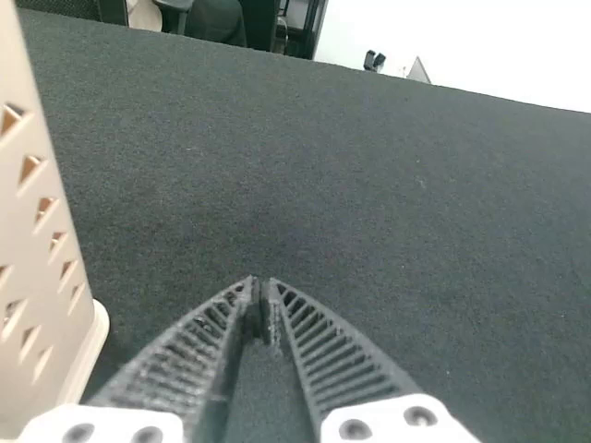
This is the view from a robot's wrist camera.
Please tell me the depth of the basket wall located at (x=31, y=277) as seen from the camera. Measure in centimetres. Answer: 13.1 cm
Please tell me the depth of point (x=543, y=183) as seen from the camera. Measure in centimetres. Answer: 37.0 cm
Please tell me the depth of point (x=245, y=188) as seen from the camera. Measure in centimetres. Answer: 29.7 cm
